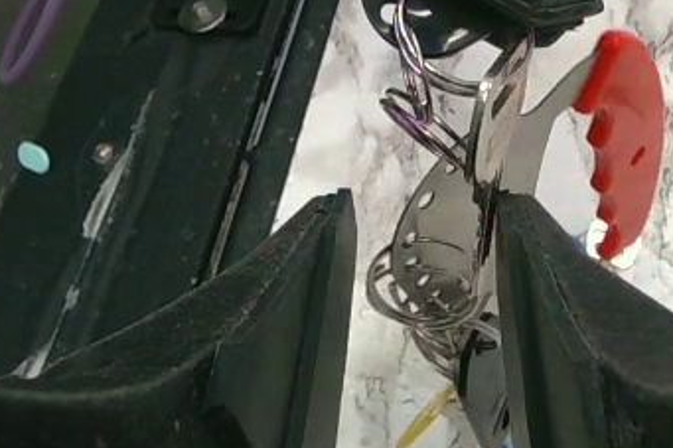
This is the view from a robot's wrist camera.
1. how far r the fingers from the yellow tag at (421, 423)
20.7 cm
